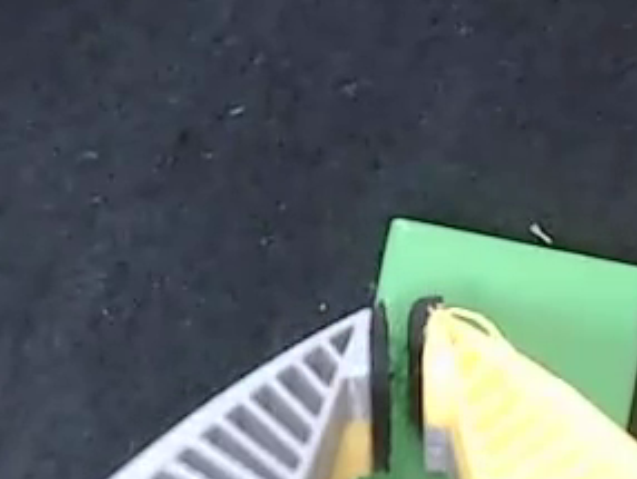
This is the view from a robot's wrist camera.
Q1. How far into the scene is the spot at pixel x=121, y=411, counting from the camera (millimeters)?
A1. 137 mm

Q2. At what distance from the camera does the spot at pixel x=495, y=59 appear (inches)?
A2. 5.3 in

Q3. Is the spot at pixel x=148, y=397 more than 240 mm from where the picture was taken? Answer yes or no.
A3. No

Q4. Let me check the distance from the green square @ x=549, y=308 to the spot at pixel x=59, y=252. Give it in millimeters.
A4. 64 mm

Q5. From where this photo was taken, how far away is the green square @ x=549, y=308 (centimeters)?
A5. 12.5 cm

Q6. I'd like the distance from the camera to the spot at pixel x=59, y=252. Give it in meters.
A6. 0.138 m

